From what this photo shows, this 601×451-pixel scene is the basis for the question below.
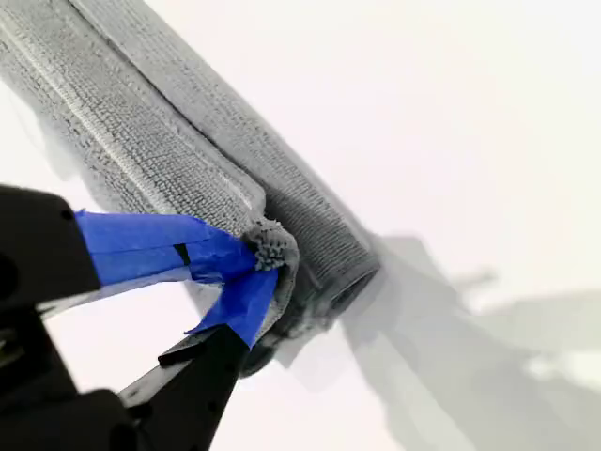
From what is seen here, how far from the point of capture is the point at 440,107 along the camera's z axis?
13.3 centimetres

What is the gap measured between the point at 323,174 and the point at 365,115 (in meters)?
0.029

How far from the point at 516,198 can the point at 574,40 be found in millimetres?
44

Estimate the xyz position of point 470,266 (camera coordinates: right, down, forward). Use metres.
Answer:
(0.056, 0.014, 0.143)

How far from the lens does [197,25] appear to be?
17.9cm

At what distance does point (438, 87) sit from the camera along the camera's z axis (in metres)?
0.132

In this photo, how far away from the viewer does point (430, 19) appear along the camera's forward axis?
128 mm

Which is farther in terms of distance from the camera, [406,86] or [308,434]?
[308,434]

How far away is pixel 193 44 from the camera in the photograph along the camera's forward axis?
0.183 metres

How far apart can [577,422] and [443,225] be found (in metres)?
0.076

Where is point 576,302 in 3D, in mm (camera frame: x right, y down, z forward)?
(82, 23, 128)

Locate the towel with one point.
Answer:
[161, 141]

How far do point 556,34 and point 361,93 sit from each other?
0.059 m

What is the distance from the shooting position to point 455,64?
0.127 metres

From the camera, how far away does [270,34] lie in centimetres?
16.1

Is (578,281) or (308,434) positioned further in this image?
(308,434)

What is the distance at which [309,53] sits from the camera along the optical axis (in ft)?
0.505
